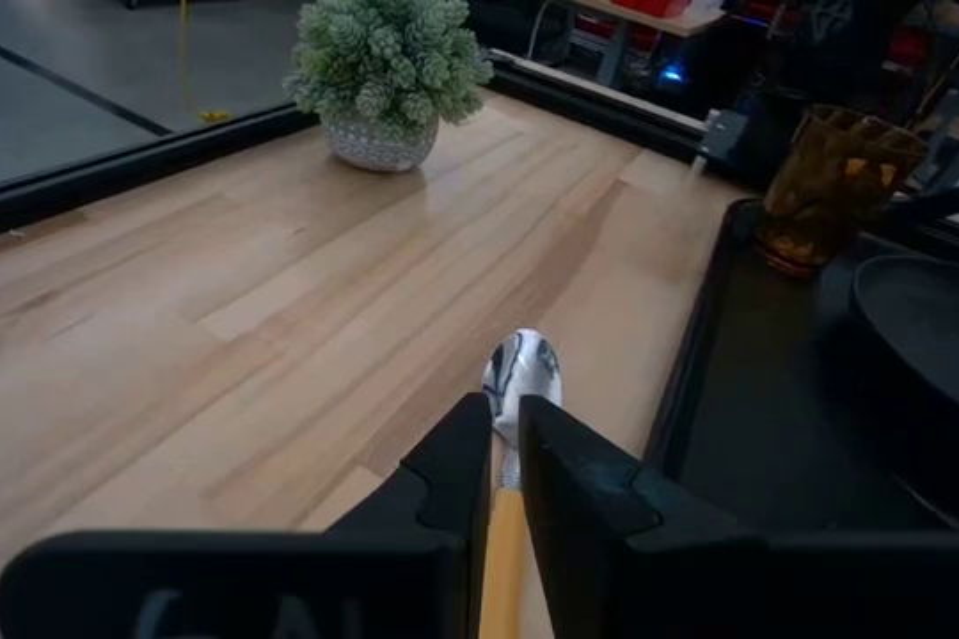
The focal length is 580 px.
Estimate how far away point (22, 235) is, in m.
0.328
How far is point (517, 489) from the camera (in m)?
0.255
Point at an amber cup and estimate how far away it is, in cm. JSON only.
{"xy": [835, 164], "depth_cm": 41.9}
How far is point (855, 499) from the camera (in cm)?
29.5
